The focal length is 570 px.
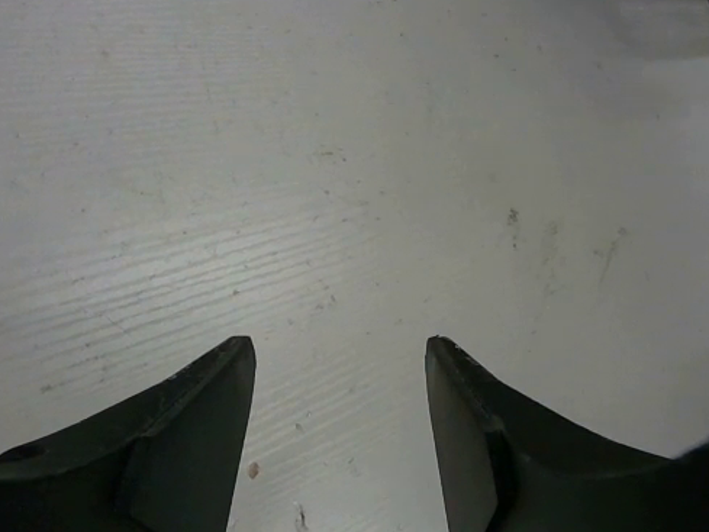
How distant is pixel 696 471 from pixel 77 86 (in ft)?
0.790

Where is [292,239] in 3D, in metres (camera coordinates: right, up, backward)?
(-0.027, 0.011, -0.248)

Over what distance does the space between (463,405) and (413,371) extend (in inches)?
6.41

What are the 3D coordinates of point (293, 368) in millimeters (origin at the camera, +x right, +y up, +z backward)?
(-25, -42, -231)

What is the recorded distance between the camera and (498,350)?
28.9 centimetres

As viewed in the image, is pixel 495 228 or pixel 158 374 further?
pixel 495 228

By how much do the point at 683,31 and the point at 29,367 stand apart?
557mm

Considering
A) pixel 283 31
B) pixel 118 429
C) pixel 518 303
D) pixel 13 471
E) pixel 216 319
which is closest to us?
pixel 13 471

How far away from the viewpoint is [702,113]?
47.2cm

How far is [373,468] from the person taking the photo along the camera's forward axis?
23.6 centimetres

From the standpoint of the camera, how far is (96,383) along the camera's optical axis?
194mm

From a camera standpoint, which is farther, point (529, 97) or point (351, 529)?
point (529, 97)

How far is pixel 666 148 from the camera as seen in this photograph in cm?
42.7

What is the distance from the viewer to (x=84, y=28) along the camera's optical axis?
9.05 inches

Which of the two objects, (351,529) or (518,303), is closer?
(351,529)

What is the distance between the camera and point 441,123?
314 mm

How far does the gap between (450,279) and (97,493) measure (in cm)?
23.7

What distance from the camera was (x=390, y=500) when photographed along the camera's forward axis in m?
0.236

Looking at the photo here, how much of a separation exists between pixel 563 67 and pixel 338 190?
0.217m

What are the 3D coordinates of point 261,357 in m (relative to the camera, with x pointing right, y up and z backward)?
(-0.037, -0.037, -0.226)

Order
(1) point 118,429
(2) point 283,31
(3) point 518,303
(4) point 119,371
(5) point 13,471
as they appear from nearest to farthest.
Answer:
1. (5) point 13,471
2. (1) point 118,429
3. (4) point 119,371
4. (2) point 283,31
5. (3) point 518,303

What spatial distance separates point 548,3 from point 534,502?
1.375ft

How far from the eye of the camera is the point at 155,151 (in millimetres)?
229
